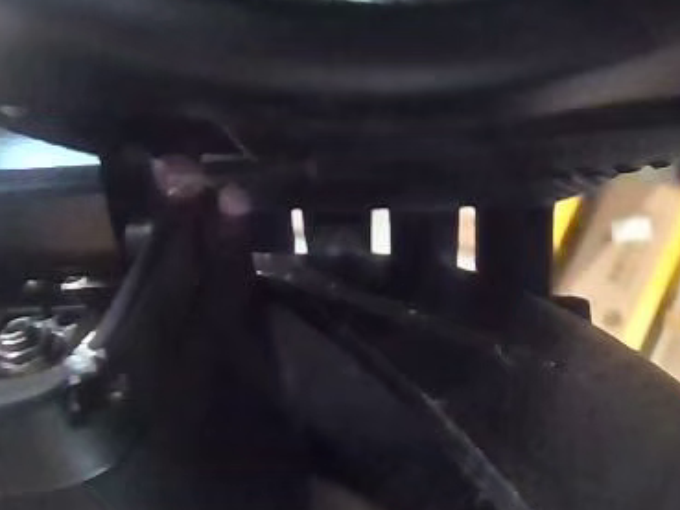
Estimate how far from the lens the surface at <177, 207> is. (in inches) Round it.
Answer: 3 inches
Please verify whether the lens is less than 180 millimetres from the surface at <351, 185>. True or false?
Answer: True
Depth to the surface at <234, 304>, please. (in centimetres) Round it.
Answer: 8 centimetres
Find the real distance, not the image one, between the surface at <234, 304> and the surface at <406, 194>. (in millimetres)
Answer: 29 millimetres
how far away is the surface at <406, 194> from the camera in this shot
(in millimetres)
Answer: 80 millimetres
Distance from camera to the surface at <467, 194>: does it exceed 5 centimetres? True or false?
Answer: True
